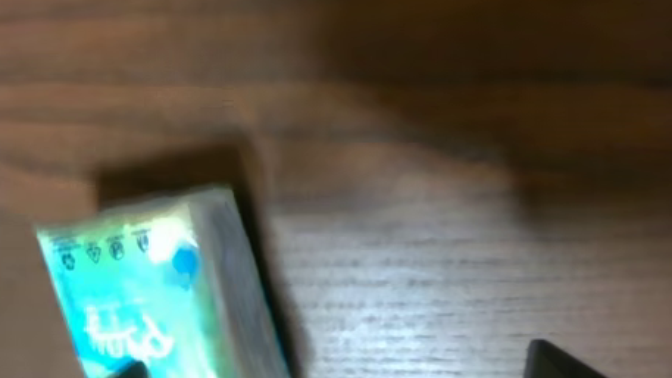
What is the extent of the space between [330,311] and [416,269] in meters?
0.029

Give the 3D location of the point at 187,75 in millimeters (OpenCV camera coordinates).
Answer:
(-41, -31, 132)

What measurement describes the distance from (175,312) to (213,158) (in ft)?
0.146

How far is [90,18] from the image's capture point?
0.135 meters

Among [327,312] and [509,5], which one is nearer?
[509,5]

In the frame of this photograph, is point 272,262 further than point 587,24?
Yes

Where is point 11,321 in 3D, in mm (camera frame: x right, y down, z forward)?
(-118, 48, 167)

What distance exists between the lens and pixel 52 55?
0.459ft

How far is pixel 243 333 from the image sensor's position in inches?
4.85

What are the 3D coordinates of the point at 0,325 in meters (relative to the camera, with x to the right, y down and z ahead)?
(-0.123, 0.050, 0.169)

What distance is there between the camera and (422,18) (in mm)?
116

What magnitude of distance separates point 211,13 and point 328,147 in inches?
1.84

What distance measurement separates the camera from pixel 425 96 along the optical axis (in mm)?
120

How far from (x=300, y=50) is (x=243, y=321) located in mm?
72

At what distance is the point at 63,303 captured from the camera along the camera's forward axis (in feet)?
0.408

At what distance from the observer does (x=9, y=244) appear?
159 millimetres

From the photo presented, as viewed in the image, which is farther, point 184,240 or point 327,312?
point 327,312

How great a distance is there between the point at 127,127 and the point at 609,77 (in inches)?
5.00

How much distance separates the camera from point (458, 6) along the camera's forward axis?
0.114 meters

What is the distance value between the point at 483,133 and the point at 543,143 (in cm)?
1.4

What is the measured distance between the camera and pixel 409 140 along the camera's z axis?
0.404ft
